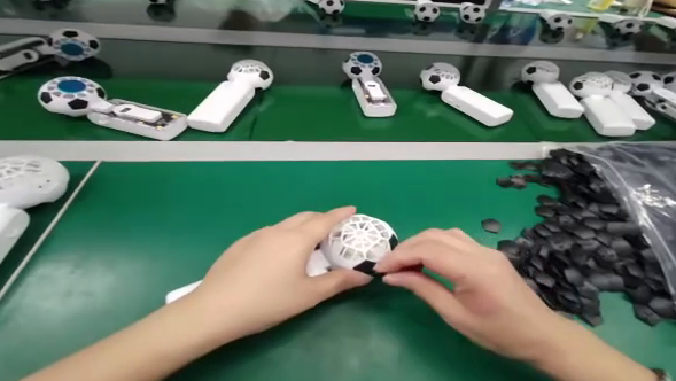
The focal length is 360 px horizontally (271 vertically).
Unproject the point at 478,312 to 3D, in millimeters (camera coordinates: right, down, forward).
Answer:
(84, 92, 240)

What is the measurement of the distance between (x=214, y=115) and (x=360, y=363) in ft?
1.173

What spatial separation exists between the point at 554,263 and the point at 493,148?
171 millimetres

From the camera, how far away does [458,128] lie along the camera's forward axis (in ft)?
1.816

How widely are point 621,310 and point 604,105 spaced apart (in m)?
0.412

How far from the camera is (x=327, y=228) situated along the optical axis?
0.945ft

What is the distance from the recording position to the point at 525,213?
39.7 cm

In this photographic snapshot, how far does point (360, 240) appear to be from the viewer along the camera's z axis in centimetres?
29.9

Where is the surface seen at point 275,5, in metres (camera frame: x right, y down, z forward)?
(-0.206, -0.777, 1.016)

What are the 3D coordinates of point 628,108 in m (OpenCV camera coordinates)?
(0.472, -0.171, 0.531)

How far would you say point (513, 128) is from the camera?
1.821 feet

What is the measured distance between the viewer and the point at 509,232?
1.247 feet

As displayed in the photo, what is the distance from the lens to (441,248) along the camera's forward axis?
24.8 cm

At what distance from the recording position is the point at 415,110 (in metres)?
0.576

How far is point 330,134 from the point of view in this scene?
511mm

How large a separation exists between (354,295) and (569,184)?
0.982ft
